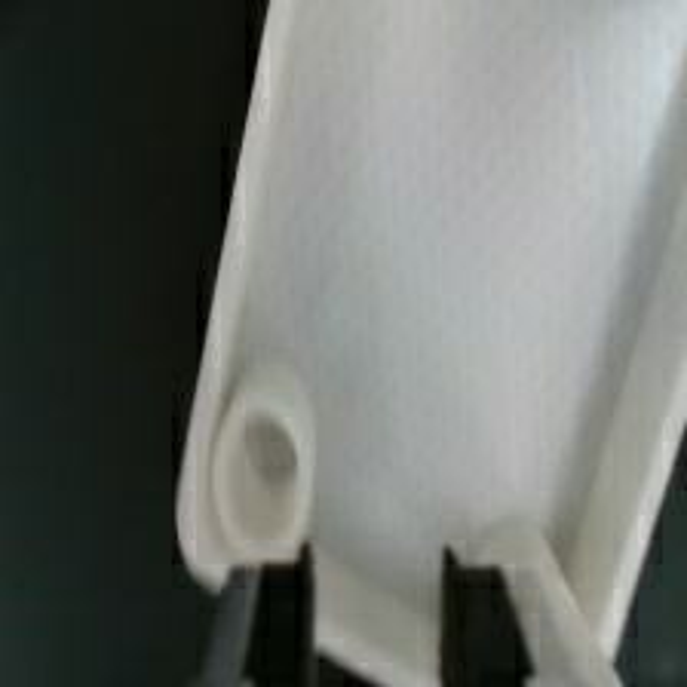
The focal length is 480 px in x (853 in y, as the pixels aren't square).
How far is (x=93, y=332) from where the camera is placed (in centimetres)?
18.0

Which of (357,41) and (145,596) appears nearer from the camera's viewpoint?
(357,41)

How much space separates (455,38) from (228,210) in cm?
8.7

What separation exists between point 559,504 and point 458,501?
40 mm

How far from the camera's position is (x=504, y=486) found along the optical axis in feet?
0.624

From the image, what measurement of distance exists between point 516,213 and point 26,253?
177mm

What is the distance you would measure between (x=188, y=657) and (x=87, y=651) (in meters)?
0.041

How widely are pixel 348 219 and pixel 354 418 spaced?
1.69 inches

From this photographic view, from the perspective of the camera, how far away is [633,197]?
17.6cm

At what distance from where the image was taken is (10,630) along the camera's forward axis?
0.638 ft

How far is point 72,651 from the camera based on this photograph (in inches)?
7.73

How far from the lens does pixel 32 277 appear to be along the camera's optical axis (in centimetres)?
17.6

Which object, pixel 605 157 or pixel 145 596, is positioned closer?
pixel 605 157

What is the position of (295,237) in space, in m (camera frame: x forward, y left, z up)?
(0.176, 0.019, 0.021)

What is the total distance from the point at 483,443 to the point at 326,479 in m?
0.061

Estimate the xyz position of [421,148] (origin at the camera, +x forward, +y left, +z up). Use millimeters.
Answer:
(172, -26, 38)

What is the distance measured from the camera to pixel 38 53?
0.167 m

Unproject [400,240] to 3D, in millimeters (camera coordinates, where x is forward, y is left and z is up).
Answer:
(177, -19, 20)

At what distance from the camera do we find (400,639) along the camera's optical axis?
198 mm

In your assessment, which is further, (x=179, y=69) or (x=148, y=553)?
(x=148, y=553)

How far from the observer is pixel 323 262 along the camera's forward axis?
17.7cm
